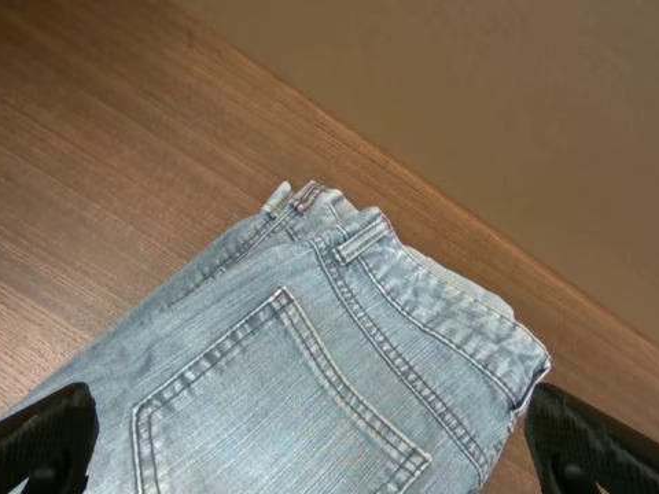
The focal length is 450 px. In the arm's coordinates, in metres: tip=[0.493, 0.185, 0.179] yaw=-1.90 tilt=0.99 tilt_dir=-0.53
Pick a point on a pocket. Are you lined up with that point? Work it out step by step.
Pocket: at (257, 423)
Spot straight below the gripper: (222, 456)
Offset right in the picture ≈ 0.016 m
Offset up in the picture ≈ 0.017 m
Picture right, in the arm's axes = (cos(yaw), sin(yaw)) = (cos(-1.90), sin(-1.90)) = (-0.323, -0.946)
Picture up, in the arm's axes = (-sin(yaw), cos(yaw)) = (0.946, -0.323)
Move = offset right · picture right + offset up · picture up = 0.016 · (-0.323, -0.946) + 0.017 · (0.946, -0.323) = (0.011, -0.021) m
Goal = tip + move = (0.493, 0.185) + (0.011, -0.021) = (0.504, 0.164) m
Length of the move = √(0.011² + (-0.021)²) = 0.024 m
Lined up (within 0.02 m)? 0.024 ≥ 0.02, so no
